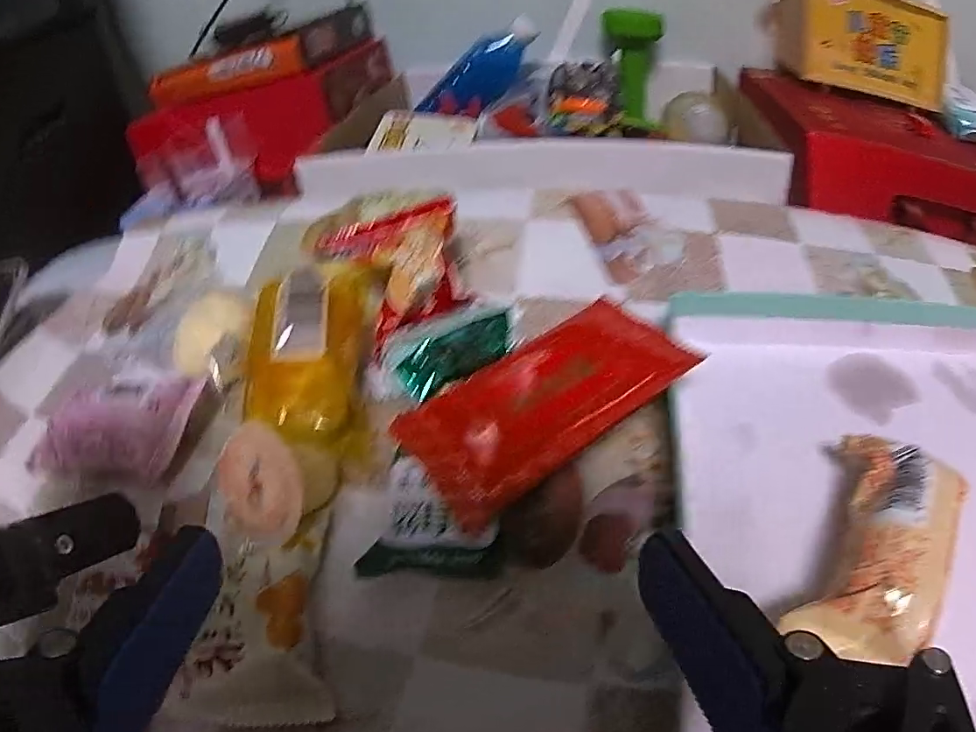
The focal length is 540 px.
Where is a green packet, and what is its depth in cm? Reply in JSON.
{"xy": [423, 535], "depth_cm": 17.9}
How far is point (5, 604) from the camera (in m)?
0.09
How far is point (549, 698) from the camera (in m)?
0.15
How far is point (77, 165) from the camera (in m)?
0.54
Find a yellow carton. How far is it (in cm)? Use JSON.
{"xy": [832, 49], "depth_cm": 36.8}
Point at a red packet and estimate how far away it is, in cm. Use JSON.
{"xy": [495, 432], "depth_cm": 18.9}
